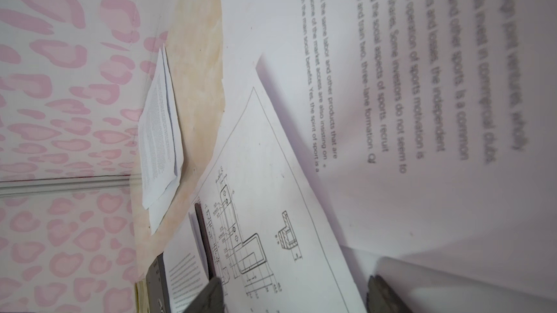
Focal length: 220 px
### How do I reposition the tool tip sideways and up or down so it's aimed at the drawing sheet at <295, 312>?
0.2 cm right and 4.9 cm down.

